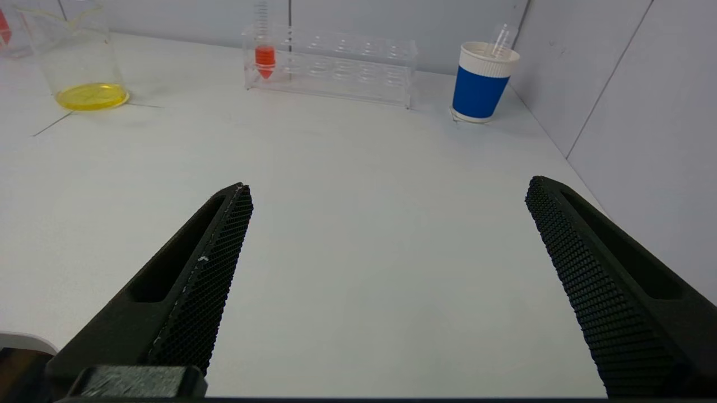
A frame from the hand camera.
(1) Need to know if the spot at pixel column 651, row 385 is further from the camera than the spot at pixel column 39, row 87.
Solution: no
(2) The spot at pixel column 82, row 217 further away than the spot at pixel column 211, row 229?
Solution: yes
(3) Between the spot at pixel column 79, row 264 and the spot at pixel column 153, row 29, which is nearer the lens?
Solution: the spot at pixel column 79, row 264
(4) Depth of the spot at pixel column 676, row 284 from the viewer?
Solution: 8.0 cm
